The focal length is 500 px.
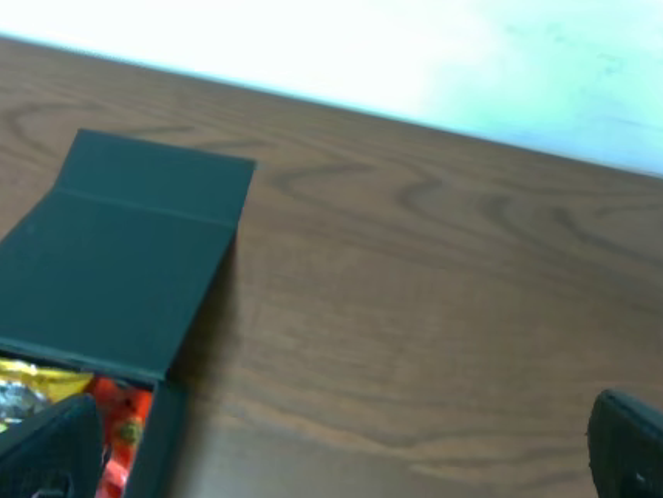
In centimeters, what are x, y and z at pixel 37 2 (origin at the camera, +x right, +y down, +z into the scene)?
(-33.2, -27.9, 56.5)

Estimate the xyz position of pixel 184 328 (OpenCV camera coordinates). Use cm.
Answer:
(-12.3, 6.7, 42.2)

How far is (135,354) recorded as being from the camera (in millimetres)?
399

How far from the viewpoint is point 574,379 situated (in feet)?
1.536

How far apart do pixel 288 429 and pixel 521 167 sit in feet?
1.207

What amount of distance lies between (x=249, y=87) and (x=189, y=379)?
333mm

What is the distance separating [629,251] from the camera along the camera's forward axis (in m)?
0.517

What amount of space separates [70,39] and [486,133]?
503 millimetres

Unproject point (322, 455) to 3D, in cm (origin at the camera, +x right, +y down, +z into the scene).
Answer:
(-0.8, 18.2, 44.2)

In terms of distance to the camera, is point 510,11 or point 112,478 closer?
point 112,478

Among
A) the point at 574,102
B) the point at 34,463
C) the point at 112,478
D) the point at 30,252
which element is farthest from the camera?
the point at 574,102

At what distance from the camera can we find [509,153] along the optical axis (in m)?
0.557

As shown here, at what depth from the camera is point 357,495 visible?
1.411ft

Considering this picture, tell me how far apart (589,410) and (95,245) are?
1.608 feet

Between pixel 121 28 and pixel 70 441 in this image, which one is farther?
pixel 121 28

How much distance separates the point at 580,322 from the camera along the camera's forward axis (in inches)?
19.23

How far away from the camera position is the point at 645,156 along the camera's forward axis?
0.547m

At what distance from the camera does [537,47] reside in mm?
465

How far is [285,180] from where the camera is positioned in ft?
1.773

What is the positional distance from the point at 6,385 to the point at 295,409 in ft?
0.811

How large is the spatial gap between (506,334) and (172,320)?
0.310m

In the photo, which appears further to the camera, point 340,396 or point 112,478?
point 340,396

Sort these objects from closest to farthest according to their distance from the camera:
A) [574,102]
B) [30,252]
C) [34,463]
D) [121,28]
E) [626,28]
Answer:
[34,463], [626,28], [30,252], [574,102], [121,28]
